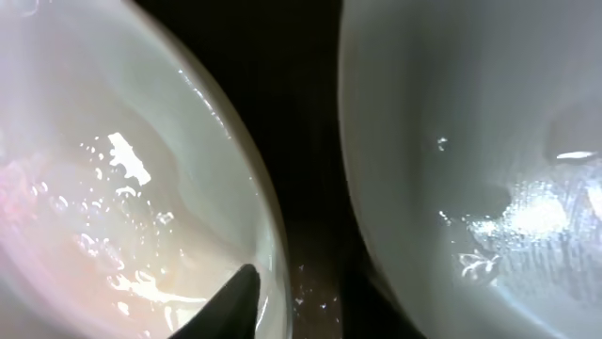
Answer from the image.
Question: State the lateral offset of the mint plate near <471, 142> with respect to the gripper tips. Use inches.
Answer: Right: 1.7 inches.

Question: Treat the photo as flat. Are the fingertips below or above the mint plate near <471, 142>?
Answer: Below.

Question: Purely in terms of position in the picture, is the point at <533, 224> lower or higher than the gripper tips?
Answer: Higher.

